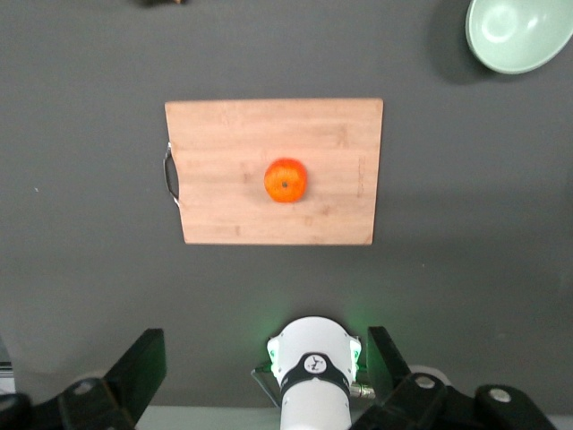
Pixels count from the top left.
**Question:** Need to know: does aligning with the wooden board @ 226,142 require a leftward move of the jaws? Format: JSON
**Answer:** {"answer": true}

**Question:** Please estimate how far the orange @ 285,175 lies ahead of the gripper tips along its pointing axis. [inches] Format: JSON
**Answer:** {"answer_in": 14}

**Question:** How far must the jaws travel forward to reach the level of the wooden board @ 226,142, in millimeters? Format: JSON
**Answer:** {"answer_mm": 397}

